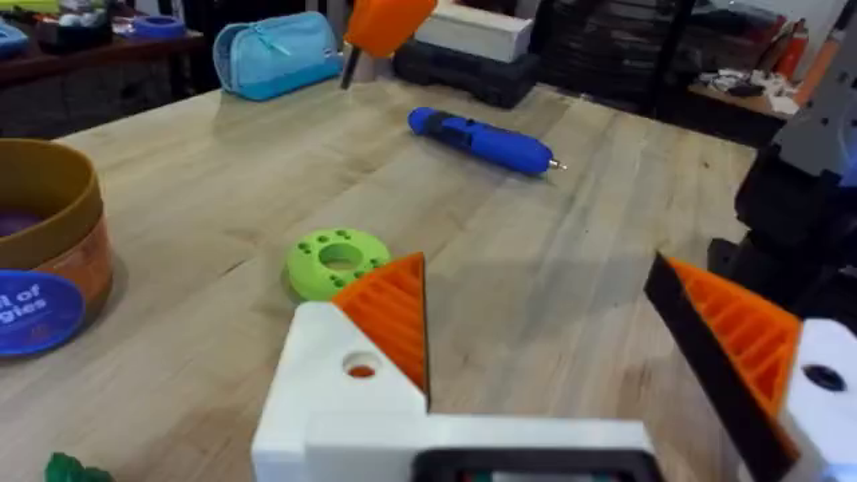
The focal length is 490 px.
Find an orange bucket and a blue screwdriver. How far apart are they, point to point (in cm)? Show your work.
Orange bucket: at (39, 268), depth ≈ 28.8 cm
Blue screwdriver: at (484, 138), depth ≈ 65.0 cm
Gap across the image ≈ 34.5 cm
Depth gap = 65.0 − 28.8 = 36.2 cm
Distance = √(gap across the image² + depth gap²) = √(34.5² + 36.2²) = 50.0 cm
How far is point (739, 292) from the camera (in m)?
0.14
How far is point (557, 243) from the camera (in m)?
0.52
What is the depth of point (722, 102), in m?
1.56
